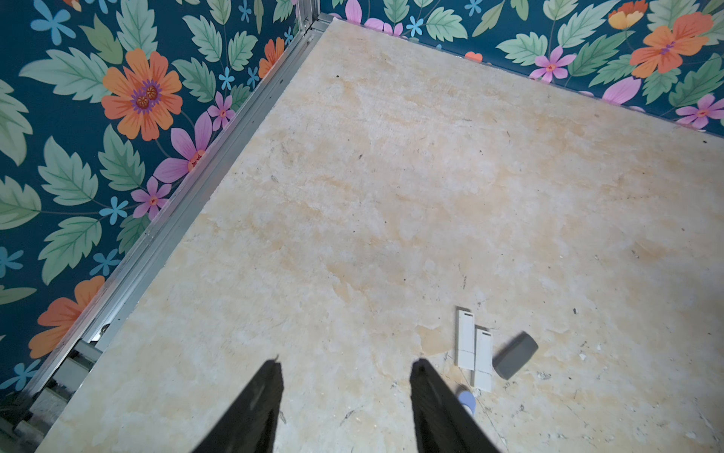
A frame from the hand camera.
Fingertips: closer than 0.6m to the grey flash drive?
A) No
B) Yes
B) Yes
